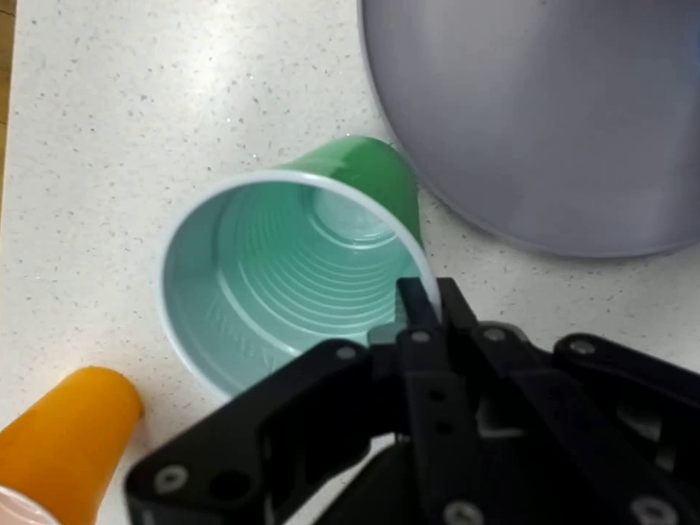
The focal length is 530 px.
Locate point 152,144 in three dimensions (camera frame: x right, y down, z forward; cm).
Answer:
(-11.3, -6.7, 29.9)

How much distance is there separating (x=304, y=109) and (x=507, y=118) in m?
0.108

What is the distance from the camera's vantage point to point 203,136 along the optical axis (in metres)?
0.296

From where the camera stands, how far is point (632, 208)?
0.296m

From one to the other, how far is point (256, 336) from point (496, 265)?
170mm

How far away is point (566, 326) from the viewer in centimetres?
33.3

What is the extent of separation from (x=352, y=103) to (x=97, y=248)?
0.181m

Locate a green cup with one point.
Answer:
(289, 270)

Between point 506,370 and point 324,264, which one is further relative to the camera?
point 324,264

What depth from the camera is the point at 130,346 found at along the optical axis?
13.94 inches

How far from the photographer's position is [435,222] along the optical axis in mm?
311

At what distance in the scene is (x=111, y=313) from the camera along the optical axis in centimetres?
34.5

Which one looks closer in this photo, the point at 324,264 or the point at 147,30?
the point at 324,264

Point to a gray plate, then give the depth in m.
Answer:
(553, 182), 0.294 m

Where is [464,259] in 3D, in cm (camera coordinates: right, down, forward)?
(6.8, -0.2, 31.9)

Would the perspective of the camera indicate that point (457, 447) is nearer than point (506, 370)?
Yes

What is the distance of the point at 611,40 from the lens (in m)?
0.265

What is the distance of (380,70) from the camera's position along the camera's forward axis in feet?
0.876

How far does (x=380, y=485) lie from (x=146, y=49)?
0.887ft
